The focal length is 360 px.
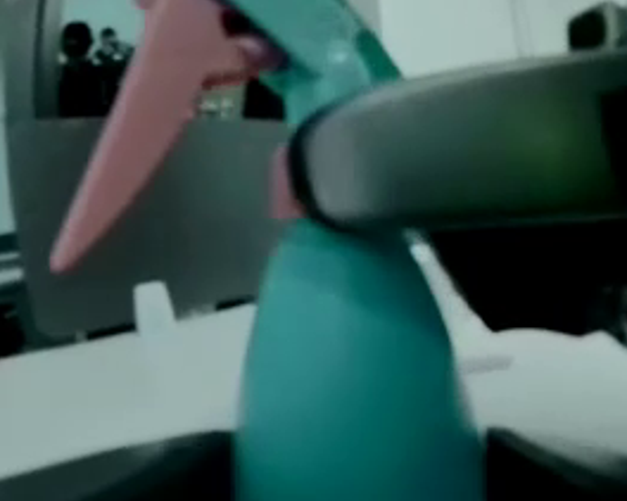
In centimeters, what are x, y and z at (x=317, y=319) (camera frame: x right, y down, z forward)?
(0.1, 1.6, 8.4)

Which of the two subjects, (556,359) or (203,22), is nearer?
(203,22)

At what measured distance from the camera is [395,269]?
0.087 metres

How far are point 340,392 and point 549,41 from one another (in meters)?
2.151

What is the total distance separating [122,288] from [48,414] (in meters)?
0.178

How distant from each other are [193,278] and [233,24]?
15.67 inches

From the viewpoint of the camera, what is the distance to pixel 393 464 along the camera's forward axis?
8.0 centimetres

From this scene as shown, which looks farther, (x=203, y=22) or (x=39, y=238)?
(x=39, y=238)

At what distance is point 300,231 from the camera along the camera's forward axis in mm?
93

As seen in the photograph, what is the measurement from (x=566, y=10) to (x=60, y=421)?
90.96 inches

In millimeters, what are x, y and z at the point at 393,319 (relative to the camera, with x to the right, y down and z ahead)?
(19, 17, 84)

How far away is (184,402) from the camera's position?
0.253m

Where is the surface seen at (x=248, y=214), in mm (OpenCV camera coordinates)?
(-87, -47, 473)

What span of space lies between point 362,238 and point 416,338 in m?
0.029

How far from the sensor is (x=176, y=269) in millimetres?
428

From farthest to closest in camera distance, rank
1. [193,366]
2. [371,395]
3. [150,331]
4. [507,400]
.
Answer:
[150,331] → [193,366] → [507,400] → [371,395]

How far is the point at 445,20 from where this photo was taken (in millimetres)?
1016

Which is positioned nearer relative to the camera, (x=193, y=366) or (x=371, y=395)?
(x=371, y=395)

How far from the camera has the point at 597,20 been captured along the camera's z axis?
0.105 metres

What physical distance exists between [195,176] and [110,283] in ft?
0.526

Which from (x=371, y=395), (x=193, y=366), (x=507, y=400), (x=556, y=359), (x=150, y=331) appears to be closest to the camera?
(x=371, y=395)

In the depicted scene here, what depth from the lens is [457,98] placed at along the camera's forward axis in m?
0.055

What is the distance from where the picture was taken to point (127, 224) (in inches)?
15.43
